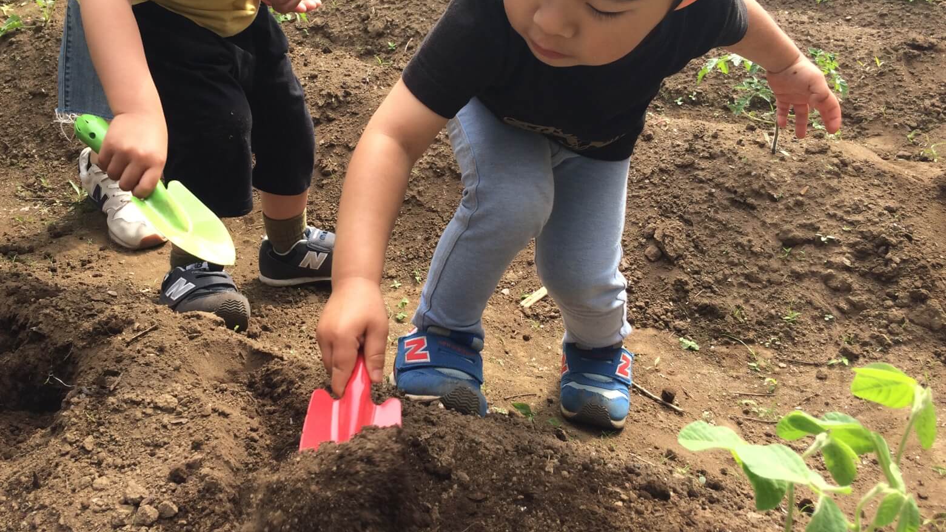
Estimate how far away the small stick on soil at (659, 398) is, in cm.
202.3
